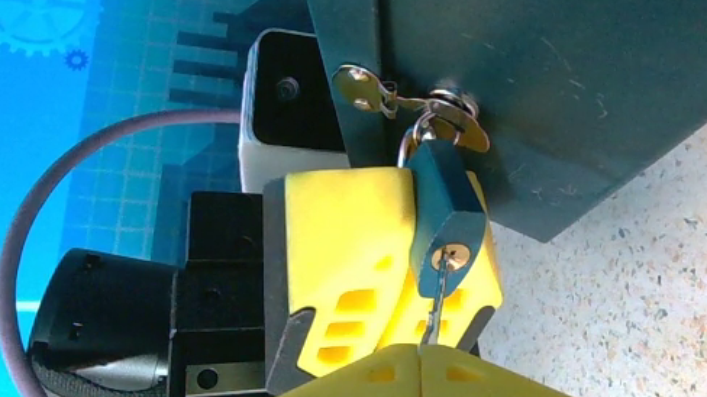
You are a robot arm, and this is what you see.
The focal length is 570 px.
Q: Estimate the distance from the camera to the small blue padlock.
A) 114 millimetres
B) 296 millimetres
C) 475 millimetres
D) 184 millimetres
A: A)
